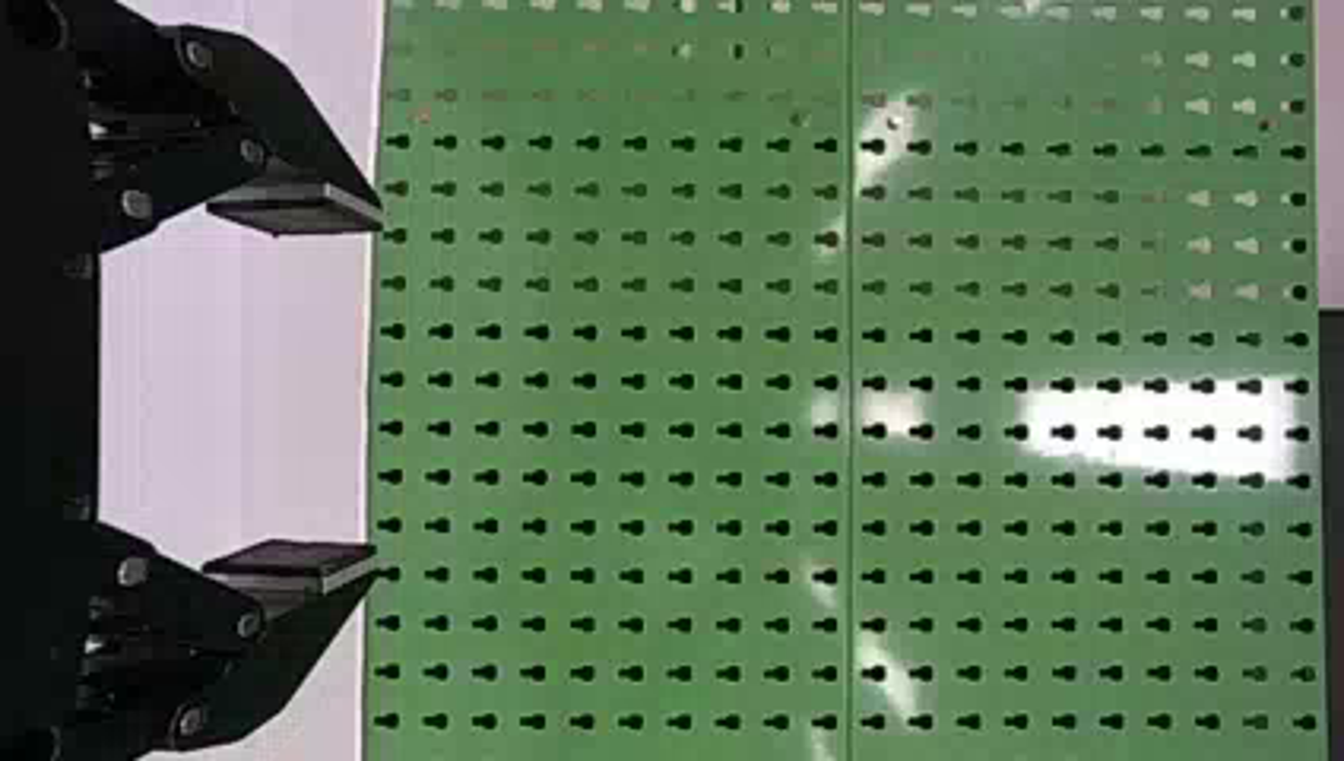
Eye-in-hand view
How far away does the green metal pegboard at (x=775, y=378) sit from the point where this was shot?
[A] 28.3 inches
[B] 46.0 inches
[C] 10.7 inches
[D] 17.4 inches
A

